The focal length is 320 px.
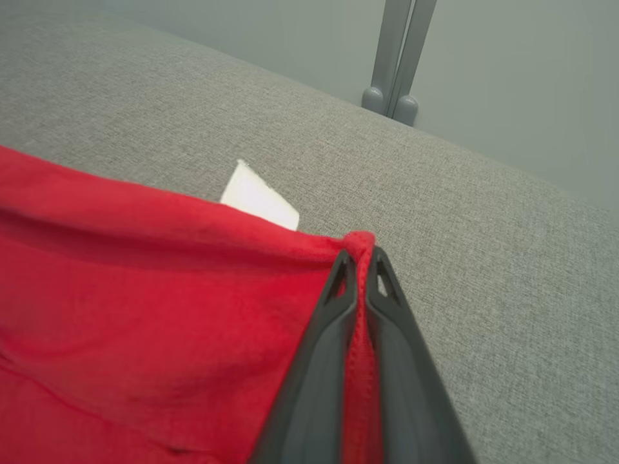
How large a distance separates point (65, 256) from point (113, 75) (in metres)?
0.175

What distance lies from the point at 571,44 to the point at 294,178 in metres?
0.413

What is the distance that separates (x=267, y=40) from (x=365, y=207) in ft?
1.593

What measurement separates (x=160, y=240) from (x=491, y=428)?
0.168 m

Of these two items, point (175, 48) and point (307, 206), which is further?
point (175, 48)

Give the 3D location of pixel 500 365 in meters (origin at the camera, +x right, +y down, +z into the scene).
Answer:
(0.092, 0.065, 0.143)

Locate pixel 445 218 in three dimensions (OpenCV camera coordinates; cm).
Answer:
(8.8, -0.9, 19.7)

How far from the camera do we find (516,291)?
0.553 ft

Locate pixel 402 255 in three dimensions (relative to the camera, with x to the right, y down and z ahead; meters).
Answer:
(0.053, 0.013, 0.176)

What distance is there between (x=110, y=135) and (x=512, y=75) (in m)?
0.474

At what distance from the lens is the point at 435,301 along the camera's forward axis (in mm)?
160

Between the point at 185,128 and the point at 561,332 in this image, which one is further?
the point at 185,128

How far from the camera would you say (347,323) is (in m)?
0.076

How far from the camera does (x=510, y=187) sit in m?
0.228

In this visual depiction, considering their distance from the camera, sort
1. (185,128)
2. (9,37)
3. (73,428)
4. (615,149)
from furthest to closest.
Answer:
(615,149) > (9,37) > (185,128) > (73,428)

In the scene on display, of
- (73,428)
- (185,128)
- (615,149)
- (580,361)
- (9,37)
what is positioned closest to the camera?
(73,428)

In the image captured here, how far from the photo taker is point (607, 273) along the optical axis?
0.599 feet

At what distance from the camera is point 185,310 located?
142 millimetres

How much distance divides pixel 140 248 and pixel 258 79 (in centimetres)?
19.7

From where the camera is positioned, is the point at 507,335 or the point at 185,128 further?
the point at 185,128

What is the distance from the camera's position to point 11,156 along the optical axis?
18.1cm

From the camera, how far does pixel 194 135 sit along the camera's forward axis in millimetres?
222

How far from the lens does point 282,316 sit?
0.138 m
